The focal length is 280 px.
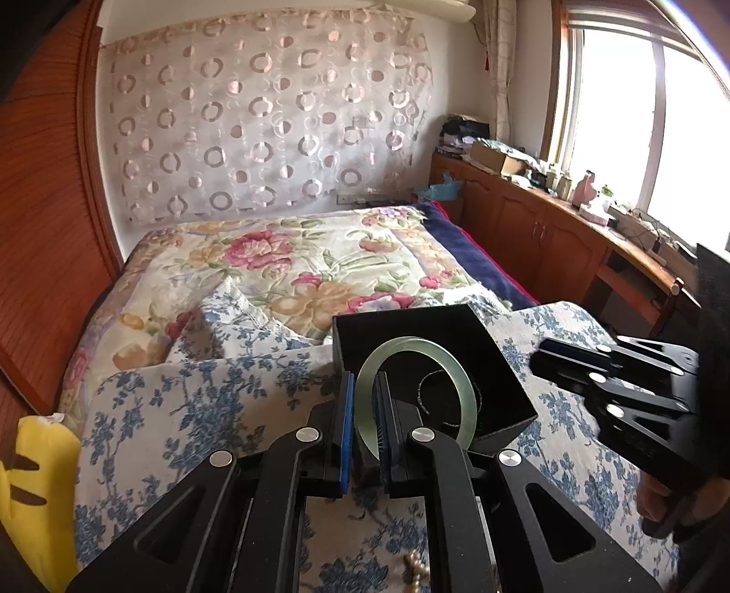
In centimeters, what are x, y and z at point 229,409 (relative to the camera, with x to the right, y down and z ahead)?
(-11.8, 8.6, 21.3)

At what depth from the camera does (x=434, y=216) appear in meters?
1.30

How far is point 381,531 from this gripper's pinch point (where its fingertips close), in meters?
0.12

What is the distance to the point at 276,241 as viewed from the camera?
1.05 m

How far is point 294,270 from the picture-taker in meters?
0.89

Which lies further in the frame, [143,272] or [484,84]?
[484,84]

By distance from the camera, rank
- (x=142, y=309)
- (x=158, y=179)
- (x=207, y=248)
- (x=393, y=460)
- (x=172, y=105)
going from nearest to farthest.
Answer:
(x=393, y=460)
(x=142, y=309)
(x=207, y=248)
(x=172, y=105)
(x=158, y=179)

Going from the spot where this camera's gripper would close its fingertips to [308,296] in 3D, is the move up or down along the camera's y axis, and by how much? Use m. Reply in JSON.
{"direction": "up", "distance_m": 0.075}

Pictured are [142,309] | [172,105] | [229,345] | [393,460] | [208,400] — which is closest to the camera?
[393,460]

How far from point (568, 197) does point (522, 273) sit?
1.885 ft

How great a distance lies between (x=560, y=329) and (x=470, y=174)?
5.484 feet

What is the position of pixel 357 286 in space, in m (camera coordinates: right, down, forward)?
(-0.021, -0.072, 0.837)

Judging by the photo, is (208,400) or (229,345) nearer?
(208,400)

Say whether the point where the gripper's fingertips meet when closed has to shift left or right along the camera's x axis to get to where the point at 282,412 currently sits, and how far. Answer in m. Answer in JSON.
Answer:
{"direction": "left", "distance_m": 0.069}

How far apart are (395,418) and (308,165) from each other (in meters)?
1.99

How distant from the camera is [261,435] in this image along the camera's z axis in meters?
0.20

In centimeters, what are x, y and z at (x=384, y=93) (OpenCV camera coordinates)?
(13.9, -150.4, 151.4)

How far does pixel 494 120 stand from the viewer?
1536 millimetres

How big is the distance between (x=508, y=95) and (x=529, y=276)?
138.1 centimetres

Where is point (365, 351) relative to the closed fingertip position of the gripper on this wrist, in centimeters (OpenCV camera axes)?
(0.1, 0.1, 11.4)

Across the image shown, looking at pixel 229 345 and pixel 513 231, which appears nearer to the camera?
pixel 229 345

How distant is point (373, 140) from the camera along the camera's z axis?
5.690 ft

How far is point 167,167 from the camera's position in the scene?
1.35 meters

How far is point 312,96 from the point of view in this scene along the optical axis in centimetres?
141.7

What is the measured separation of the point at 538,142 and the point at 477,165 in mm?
525

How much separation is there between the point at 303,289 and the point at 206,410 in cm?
61.1

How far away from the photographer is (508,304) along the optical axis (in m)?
0.82
